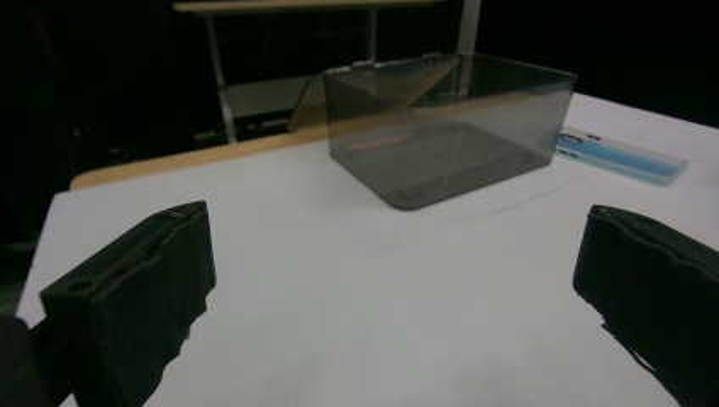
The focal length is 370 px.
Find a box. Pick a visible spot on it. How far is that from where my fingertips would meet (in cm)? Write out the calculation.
Where the fingertips would meet: pixel (391, 228), depth ≈ 11.4 cm
Box: pixel (445, 122), depth ≈ 31.5 cm
Ahead = object depth − fingertip depth = 31.5 − 11.4 = 20.1 cm
Right of the fingertips ≈ 6.4 cm
Down from the fingertips ≈ -7.7 cm
Distance = √(ahead² + right² + down²) = √(20.1² + 6.4² + (-7.7)²) = 22.5 cm
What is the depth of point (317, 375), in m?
0.205
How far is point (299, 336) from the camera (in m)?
0.228
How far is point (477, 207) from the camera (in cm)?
35.2
